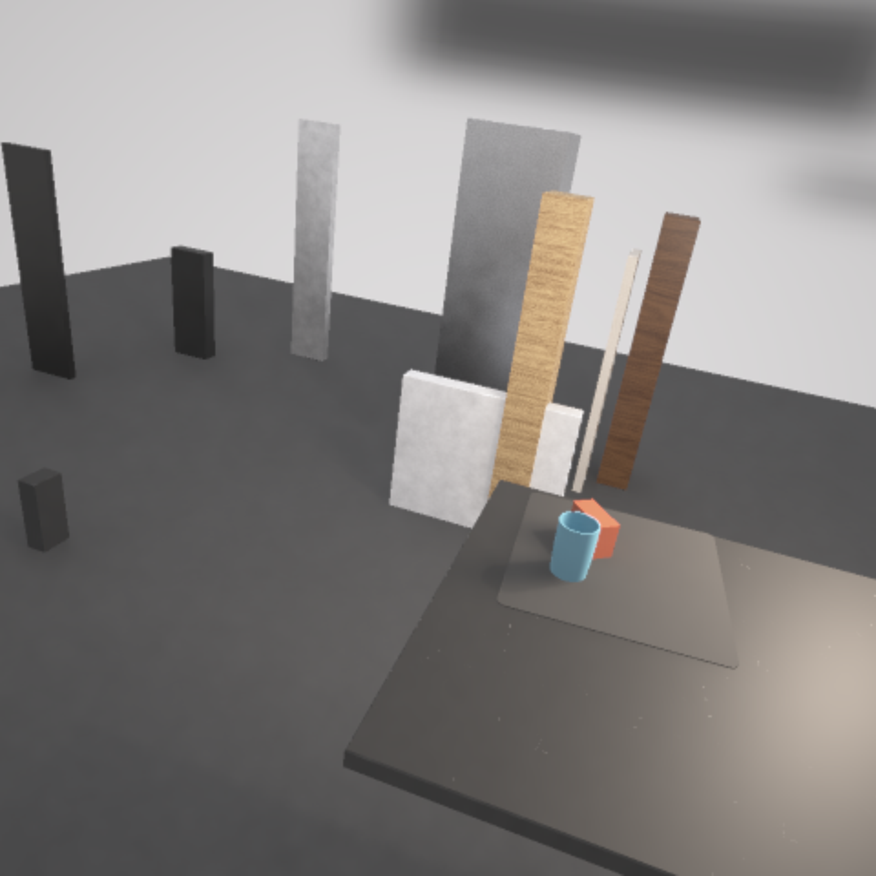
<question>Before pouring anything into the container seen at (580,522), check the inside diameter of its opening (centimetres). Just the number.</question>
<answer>6.1</answer>
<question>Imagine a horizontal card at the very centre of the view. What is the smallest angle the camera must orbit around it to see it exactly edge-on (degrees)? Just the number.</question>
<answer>25</answer>
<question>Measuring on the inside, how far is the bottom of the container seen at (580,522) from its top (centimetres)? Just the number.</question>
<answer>9.1</answer>
